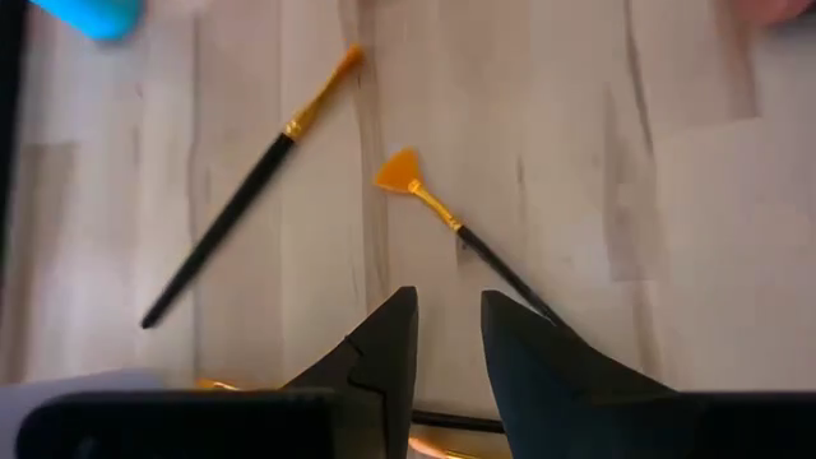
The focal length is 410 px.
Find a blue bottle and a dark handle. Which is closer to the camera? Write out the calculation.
Blue bottle: pixel (103, 18), depth ≈ 23.8 cm
Dark handle: pixel (262, 172), depth ≈ 21.2 cm
Depths: 21.2 < 23.8
Answer: dark handle
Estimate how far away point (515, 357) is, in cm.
7.9
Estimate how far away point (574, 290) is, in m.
0.176
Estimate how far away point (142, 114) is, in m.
0.241
